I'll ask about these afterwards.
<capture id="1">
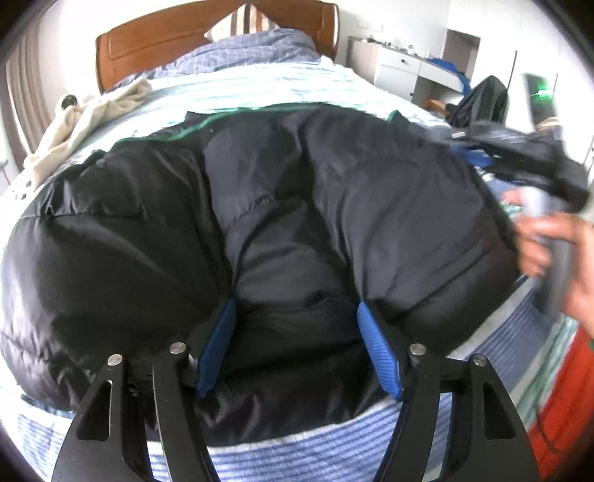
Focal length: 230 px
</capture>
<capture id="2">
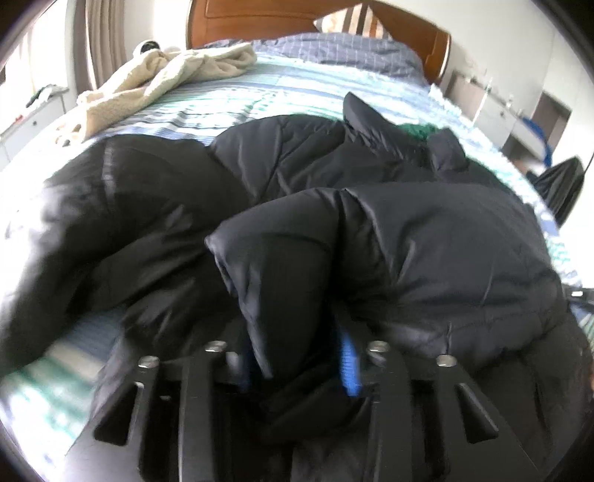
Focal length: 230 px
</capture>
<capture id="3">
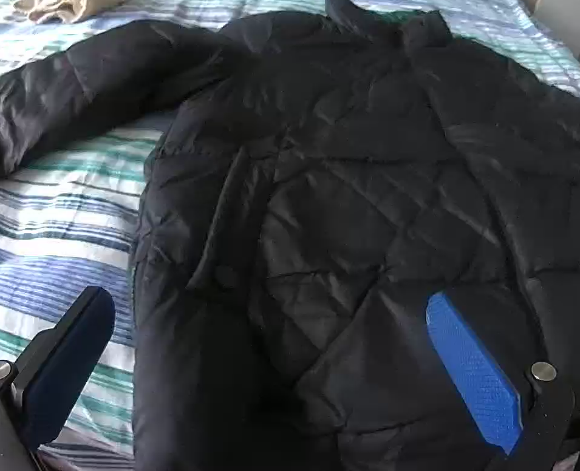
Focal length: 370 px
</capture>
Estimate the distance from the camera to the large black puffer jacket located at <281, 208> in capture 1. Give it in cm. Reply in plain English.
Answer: The depth is 13.3 centimetres.
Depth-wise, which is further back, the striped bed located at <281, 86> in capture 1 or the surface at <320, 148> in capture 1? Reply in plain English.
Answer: The striped bed located at <281, 86> in capture 1 is deeper.
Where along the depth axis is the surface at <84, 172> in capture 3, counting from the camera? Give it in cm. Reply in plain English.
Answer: It's roughly 26.0 centimetres from the lens.
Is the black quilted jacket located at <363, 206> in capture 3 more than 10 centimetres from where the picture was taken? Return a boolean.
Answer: true
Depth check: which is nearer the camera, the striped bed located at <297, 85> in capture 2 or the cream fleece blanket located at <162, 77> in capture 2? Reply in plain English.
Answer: It's the cream fleece blanket.
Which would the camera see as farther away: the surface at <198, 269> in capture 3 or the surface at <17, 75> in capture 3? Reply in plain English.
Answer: I'd go with the surface at <17, 75> in capture 3.
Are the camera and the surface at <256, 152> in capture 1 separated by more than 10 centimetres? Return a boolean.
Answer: true
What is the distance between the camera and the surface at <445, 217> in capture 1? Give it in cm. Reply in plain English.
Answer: 11.7 centimetres, roughly.
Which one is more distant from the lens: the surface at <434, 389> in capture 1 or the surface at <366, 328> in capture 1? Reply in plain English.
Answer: The surface at <366, 328> in capture 1 lies farther out.
